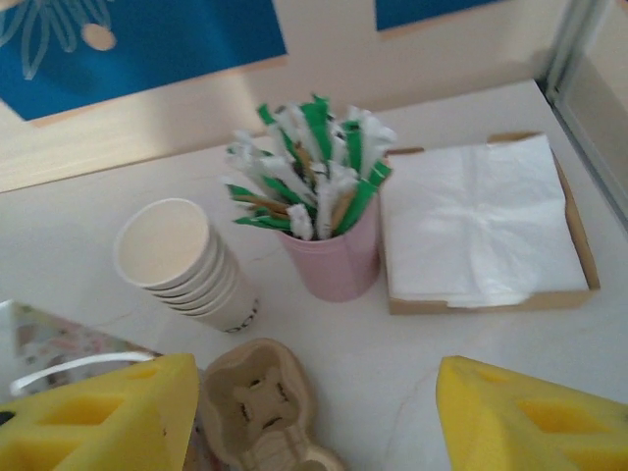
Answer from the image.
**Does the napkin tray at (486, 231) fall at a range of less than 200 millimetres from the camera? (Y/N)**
N

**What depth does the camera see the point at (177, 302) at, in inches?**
13.9 inches

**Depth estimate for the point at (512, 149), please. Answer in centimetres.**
48.1 centimetres

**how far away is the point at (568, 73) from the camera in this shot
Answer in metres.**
0.570 metres

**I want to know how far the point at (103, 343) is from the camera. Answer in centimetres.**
29.7 centimetres

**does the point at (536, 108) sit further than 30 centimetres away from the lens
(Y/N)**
Y

